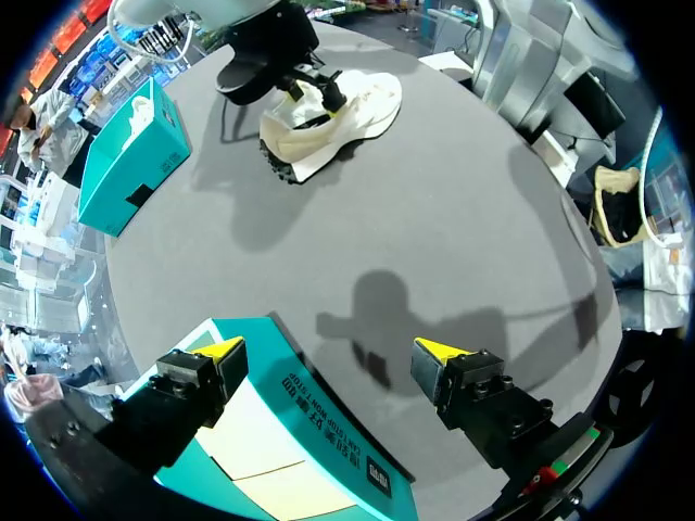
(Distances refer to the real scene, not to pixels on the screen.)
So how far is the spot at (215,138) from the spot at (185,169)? 0.095 metres.
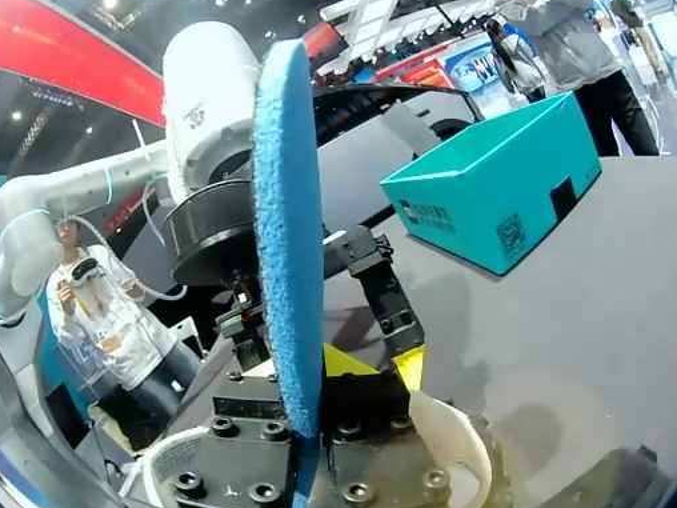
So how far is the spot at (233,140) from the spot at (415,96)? 2.780 metres.
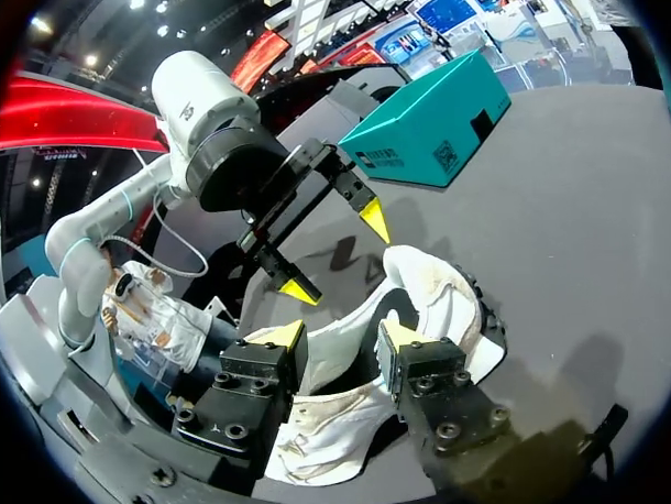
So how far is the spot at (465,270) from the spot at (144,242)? 3.388 metres.
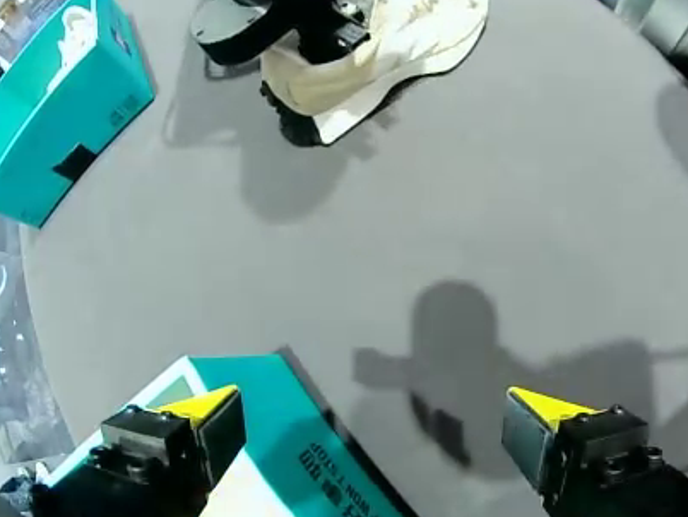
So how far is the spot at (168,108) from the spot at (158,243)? 0.194 metres.
